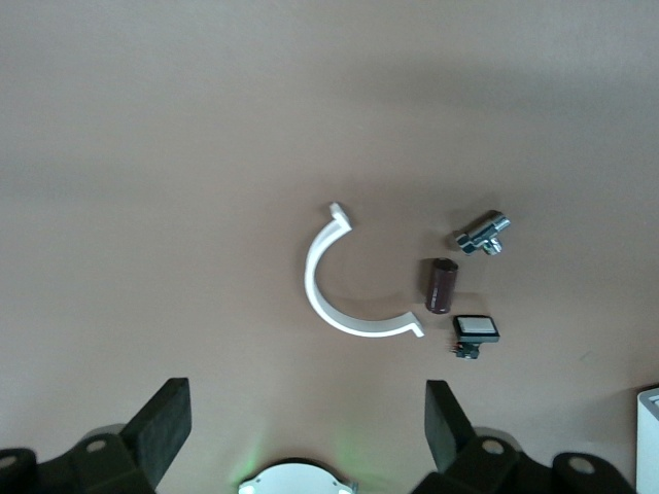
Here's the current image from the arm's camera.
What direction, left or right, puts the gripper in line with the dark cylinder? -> right
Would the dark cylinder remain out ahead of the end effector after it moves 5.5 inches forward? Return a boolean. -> true
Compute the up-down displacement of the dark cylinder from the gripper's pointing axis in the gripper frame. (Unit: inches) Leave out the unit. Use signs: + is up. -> 0.6
